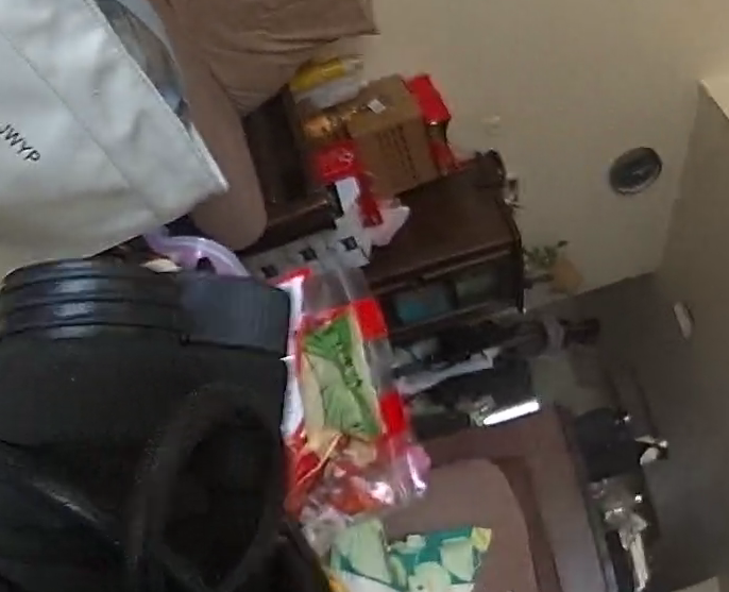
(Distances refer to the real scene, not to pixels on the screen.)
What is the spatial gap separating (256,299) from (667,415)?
474.2 cm

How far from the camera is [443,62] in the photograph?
2331 millimetres

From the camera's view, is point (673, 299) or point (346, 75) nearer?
point (346, 75)

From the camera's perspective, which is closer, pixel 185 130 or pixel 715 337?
pixel 185 130

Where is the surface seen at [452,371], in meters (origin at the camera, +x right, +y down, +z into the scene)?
(0.449, 0.371, 3.307)

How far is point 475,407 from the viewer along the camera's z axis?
11.654 ft

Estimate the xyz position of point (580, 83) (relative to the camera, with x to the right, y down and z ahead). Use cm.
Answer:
(93.0, -90.7, 256.7)

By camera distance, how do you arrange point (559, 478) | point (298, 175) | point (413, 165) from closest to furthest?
1. point (298, 175)
2. point (559, 478)
3. point (413, 165)

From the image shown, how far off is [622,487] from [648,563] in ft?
1.107

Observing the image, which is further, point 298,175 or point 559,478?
point 559,478

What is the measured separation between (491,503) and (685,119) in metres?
2.190

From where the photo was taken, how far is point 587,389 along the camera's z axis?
411.6 cm

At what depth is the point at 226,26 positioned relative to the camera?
5.009 ft

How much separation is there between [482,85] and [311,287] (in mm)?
2040

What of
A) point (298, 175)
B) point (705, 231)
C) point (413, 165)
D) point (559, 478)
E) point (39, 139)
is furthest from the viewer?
point (705, 231)

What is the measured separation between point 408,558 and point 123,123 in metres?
1.500

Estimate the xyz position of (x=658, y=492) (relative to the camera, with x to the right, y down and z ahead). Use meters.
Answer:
(2.224, 1.319, 4.344)

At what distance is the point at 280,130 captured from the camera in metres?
1.778

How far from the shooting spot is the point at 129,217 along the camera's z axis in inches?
15.42

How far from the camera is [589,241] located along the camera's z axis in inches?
141.84

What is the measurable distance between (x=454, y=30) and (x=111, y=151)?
2.129 m

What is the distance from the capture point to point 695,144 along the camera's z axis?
296.2cm

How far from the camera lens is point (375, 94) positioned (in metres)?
2.291
